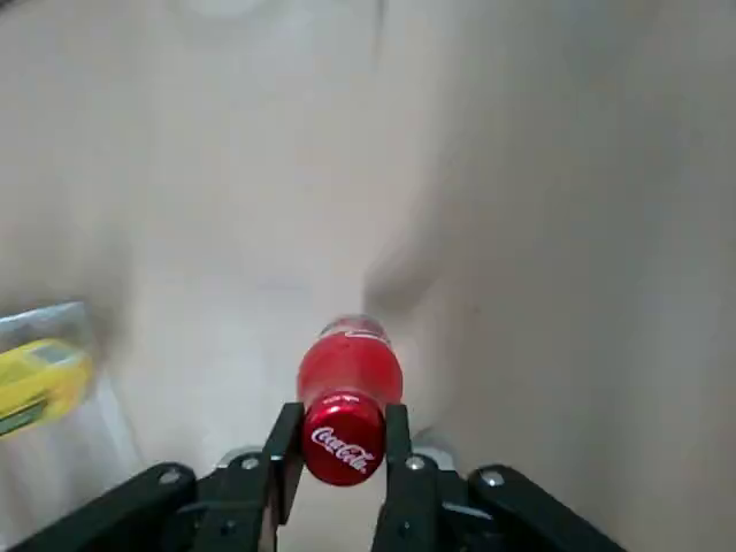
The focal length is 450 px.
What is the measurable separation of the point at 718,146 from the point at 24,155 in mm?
594

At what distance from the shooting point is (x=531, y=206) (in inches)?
14.64

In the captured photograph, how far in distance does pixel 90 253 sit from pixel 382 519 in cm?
41.2

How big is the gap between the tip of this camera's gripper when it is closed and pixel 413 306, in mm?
233

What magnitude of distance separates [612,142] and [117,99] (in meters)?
0.424

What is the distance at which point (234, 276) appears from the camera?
1.281 ft

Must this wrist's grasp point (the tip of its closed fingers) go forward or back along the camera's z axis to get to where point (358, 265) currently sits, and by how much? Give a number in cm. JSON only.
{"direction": "forward", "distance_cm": 22.7}

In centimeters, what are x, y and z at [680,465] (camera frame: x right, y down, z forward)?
(26.5, 15.6, 37.8)

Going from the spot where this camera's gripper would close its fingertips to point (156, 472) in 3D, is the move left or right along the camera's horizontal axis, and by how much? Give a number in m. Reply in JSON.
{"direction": "left", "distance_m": 0.041}

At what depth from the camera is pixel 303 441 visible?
0.451 ft

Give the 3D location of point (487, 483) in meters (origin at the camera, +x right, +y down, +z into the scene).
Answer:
(0.026, 0.045, 0.100)

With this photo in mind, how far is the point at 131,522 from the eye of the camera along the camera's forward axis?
0.090m

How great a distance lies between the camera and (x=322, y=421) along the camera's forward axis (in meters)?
0.134

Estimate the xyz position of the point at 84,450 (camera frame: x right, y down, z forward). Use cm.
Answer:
(-26.5, 15.6, 41.0)

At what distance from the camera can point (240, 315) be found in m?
0.392

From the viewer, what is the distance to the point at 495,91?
14.48 inches

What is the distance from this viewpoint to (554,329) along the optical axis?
0.377 m

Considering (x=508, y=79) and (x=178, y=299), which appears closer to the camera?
(x=508, y=79)

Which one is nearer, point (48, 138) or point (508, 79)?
point (508, 79)

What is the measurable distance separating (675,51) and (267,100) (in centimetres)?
33.7

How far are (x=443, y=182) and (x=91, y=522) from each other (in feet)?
1.106

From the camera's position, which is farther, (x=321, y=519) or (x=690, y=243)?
(x=321, y=519)

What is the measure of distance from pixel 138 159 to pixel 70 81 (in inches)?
3.59

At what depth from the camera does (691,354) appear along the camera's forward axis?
371mm

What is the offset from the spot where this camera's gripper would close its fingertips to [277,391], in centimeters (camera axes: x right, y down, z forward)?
(-7.3, 4.6, 23.9)
